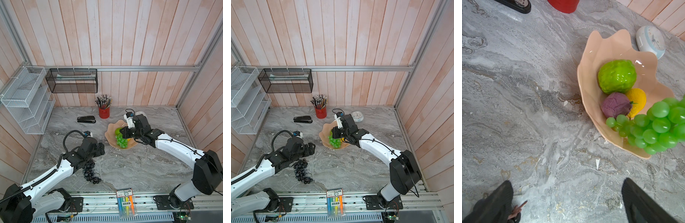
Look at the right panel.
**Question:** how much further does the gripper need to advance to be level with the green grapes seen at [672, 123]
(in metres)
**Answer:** Still 0.077 meters.

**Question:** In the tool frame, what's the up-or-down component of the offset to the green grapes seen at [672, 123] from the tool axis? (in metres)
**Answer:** Should be 0.005 meters up.

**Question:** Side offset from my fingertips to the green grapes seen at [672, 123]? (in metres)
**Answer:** 0.138 meters right or so.

